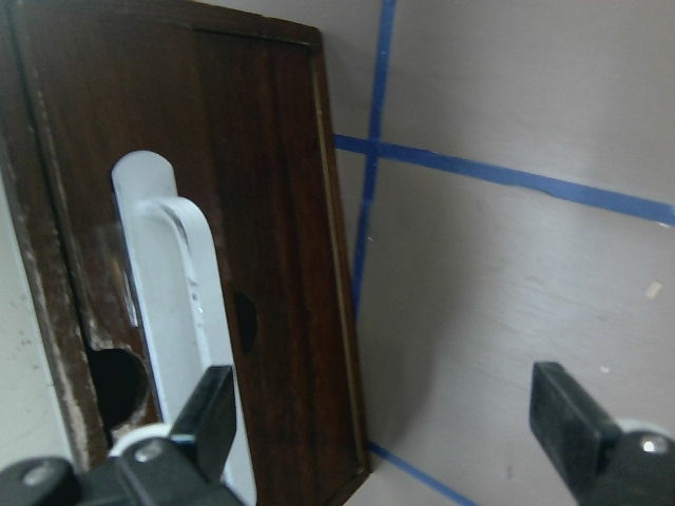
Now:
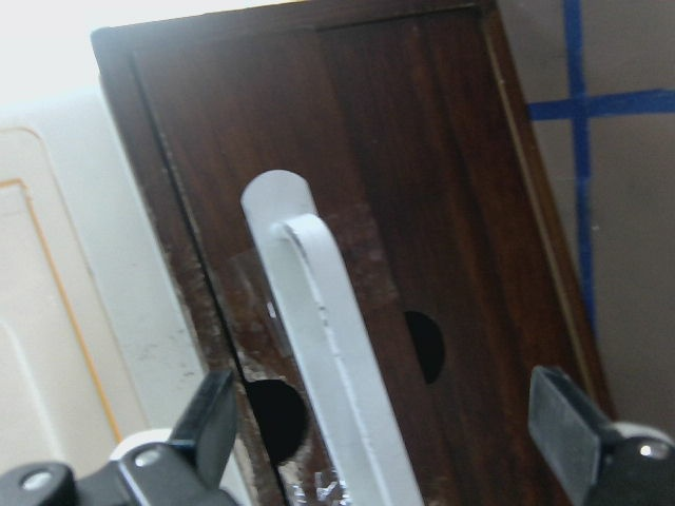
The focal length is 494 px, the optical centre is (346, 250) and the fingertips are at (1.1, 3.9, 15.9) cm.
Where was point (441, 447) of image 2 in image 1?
[248, 407]
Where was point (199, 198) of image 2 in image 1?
[70, 165]
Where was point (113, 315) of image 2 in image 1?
out of view
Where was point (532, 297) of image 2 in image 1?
[320, 287]
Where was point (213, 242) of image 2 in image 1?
[78, 211]
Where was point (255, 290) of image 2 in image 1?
[114, 262]
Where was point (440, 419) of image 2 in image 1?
[248, 383]
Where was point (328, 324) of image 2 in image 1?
[196, 297]
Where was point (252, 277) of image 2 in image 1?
[112, 249]
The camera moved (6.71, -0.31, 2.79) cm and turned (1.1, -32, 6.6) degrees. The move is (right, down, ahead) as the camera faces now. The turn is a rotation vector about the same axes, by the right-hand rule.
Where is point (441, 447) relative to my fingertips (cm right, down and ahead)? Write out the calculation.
Same point in image 1: (248, 407)
Lens distortion: small
Without the rotation = (248, 407) rotated by (-1.1, 32, -6.6) degrees = (555, 421)
Disparity in x = 555 - 441 = 114 px
Pixels from centre = 555 - 346 = 209 px
Depth = (focal length * move right - pixels from centre * move ahead) / disparity = (494 * 6.71 - 209 * 2.79) / 114 = (3314.74 - 583.11) / 114 = 2731.63 / 114 = 24.0 cm
Right of the camera = (x - centre x) * depth / focal length = (441 - 346) * 24.0 / 494 = 4.6 cm
Down from the camera = (y - centre y) * depth / focal length = (447 - 250) * 24.0 / 494 = 9.6 cm
From the fingertips = (right, down, depth) - fingertips = (4.6, 9.6, 24.0) - (1.1, 3.9, 15.9) = (3.5, 5.7, 8.1) cm
Would closing now pinch that exact spot? no
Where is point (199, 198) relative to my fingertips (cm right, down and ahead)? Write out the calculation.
Same point in image 1: (70, 165)
Lens distortion: small
Without the rotation = (70, 165) rotated by (-1.1, 32, -6.6) degrees = (364, 198)
Disparity in x = 364 - 199 = 165 px
Pixels from centre = 364 - 346 = 18 px
Depth = (focal length * move right - pixels from centre * move ahead) / disparity = (494 * 6.71 - 18 * 2.79) / 165 = (3314.74 - 50.22) / 165 = 3264.52 / 165 = 19.8 cm
Right of the camera = (x - centre x) * depth / focal length = (199 - 346) * 19.8 / 494 = -5.9 cm
Down from the camera = (y - centre y) * depth / focal length = (198 - 250) * 19.8 / 494 = -2.1 cm
From the fingertips = (right, down, depth) - fingertips = (-5.9, -2.1, 19.8) - (1.1, 3.9, 15.9) = (-7.0, -6.0, 3.9) cm
Would closing now pinch that exact spot? no
